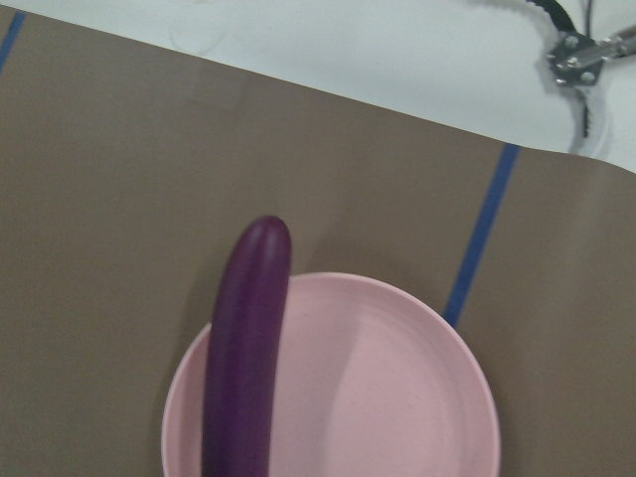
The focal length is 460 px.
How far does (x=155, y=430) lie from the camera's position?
12.49 inches

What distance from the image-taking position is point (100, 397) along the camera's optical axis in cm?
32.6

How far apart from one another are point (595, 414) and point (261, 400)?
201 mm

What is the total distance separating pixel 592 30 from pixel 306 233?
32.1cm

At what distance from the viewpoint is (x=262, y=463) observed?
0.256 meters

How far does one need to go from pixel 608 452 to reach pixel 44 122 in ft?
1.505

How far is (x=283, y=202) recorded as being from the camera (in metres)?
0.326

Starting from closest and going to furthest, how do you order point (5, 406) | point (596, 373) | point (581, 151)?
point (596, 373)
point (5, 406)
point (581, 151)

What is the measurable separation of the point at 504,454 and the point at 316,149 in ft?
0.761

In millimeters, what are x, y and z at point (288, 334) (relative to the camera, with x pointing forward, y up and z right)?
(306, -62, -19)

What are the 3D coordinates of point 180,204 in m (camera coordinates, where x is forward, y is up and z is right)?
(0.338, 0.027, -0.101)

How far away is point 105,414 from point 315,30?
38.3 cm

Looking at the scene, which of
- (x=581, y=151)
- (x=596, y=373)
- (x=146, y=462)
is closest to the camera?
(x=596, y=373)

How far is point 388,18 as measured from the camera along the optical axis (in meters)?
0.443

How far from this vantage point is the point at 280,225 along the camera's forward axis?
261 millimetres

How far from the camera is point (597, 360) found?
0.281 metres

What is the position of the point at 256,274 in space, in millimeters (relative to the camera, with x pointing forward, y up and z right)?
(253, -19, -34)

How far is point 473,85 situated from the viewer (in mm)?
420

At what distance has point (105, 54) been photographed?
36.6cm

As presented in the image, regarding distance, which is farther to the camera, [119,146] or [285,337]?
[119,146]

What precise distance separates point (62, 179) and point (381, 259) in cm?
25.2

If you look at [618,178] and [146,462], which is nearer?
[618,178]

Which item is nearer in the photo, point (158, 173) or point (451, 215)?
point (451, 215)
